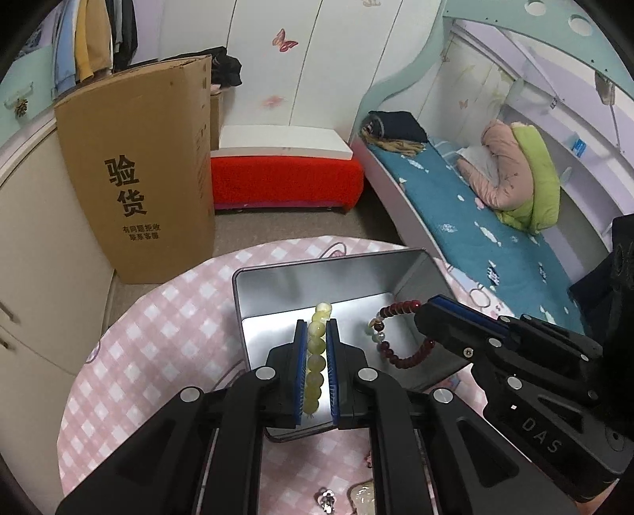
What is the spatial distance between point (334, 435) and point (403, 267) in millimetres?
141

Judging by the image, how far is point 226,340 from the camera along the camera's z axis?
0.172 metres

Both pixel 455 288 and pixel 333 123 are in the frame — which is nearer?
pixel 455 288

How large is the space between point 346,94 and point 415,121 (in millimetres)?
413

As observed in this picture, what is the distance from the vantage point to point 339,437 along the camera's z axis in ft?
0.472

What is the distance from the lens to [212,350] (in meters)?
0.165

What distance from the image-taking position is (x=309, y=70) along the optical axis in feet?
3.184

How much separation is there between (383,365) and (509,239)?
4.021 feet

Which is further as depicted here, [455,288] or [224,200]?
[224,200]

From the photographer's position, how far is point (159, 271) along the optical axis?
33.72 inches

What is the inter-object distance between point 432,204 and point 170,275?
3.724 feet

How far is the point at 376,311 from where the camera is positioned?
213 millimetres

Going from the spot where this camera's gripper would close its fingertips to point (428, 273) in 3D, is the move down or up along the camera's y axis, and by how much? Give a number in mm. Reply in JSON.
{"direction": "up", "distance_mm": 29}

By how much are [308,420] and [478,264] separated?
861 mm

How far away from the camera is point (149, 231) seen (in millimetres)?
690

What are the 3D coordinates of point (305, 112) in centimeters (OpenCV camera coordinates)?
(-7.4, -85.2, 117.6)

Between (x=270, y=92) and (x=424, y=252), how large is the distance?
4.203 ft

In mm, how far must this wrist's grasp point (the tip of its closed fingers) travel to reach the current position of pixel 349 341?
69

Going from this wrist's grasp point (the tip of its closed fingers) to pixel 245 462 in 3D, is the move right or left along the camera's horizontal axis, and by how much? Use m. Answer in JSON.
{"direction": "left", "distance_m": 0.017}

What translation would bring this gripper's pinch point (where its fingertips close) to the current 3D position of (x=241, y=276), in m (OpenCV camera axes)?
(-0.044, -0.029, 0.005)

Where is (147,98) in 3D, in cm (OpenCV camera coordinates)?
(-39.9, -39.1, 36.6)

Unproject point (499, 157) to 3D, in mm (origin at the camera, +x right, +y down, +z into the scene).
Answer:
(1021, -610, 1000)

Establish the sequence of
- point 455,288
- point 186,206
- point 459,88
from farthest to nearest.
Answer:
point 459,88, point 186,206, point 455,288

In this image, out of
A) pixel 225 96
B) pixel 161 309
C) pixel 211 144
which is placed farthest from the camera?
pixel 225 96

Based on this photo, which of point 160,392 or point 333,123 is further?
point 333,123

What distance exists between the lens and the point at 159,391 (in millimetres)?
134

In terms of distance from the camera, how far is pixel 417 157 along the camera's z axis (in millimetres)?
1205
